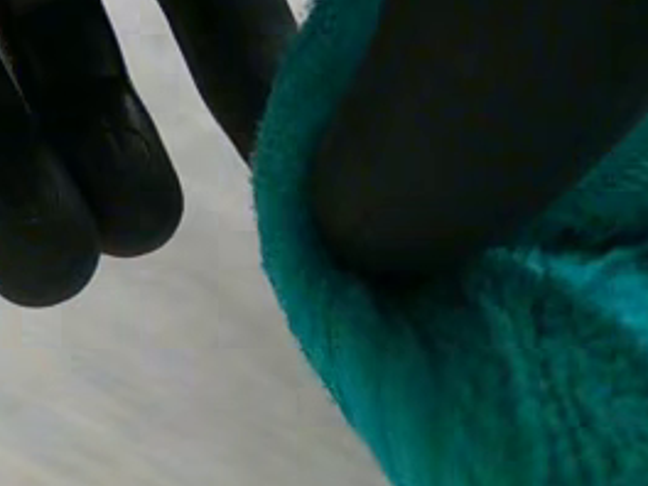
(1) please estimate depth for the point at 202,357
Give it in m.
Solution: Approximately 0.571 m.
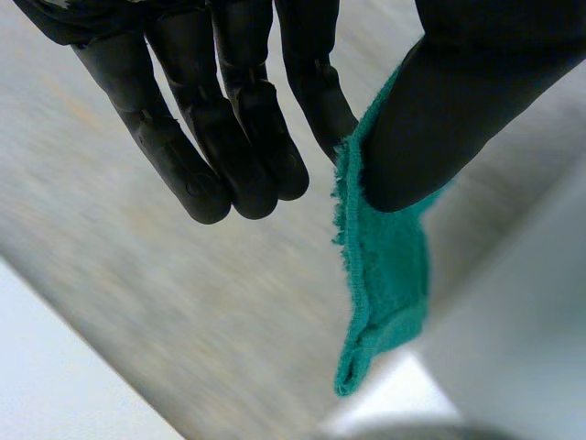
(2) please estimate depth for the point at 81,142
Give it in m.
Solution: Approximately 0.496 m.
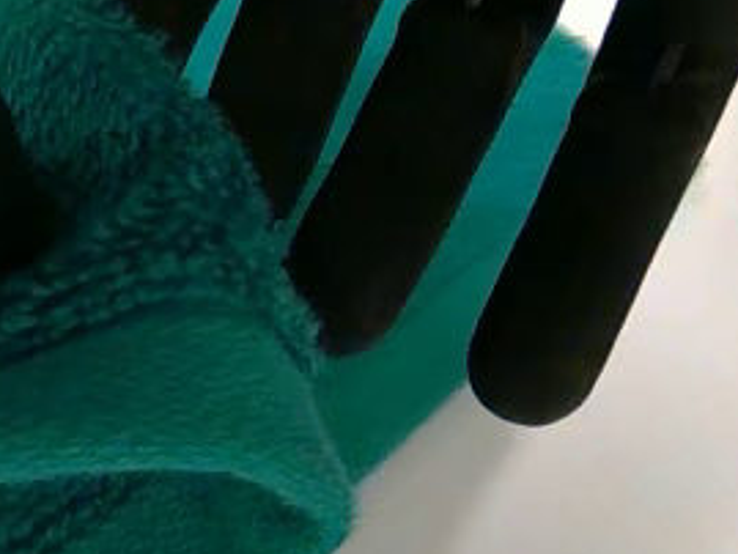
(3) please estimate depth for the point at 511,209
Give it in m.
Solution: Approximately 0.236 m.
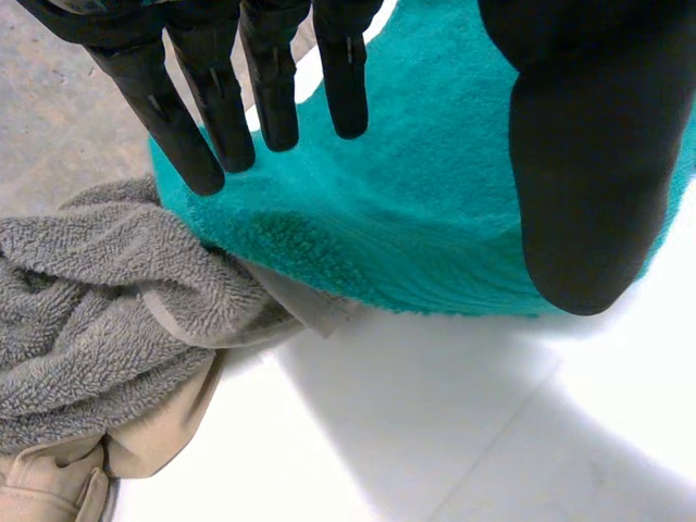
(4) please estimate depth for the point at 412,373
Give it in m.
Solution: Approximately 0.175 m.
